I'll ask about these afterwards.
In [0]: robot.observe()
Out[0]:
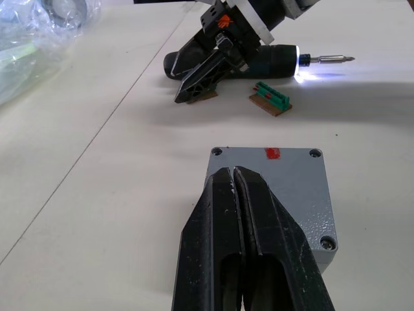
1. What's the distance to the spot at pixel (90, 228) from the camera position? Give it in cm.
20.9 centimeters
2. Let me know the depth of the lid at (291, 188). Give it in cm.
15.4 centimeters
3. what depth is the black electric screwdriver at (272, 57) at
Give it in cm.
30.7 centimeters
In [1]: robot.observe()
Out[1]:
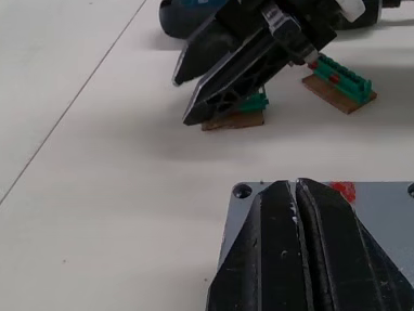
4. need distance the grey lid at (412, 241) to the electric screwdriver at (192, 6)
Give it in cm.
24.8 centimeters
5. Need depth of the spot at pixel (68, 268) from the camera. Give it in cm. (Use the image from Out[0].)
18.7 centimeters
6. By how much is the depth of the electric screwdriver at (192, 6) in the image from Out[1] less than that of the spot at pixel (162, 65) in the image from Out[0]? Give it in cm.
4.9 centimeters
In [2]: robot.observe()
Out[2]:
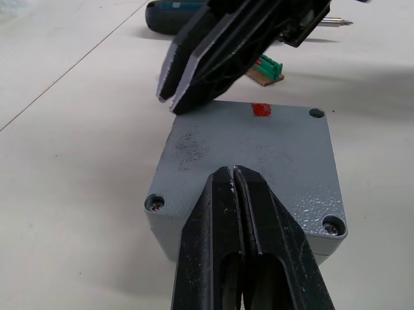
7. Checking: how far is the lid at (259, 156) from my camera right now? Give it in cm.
11.1 centimeters
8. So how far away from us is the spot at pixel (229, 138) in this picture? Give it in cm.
11.7 centimeters
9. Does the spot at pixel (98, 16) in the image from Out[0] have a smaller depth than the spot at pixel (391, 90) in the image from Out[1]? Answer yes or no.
no
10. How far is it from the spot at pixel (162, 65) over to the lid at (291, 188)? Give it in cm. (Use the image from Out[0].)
29.4 centimeters
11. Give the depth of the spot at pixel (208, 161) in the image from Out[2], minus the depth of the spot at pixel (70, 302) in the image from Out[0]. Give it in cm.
-6.0 centimeters
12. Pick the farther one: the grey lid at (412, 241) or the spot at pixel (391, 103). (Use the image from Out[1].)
the spot at pixel (391, 103)
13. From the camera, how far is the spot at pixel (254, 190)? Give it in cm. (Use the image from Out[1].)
16.2 centimeters
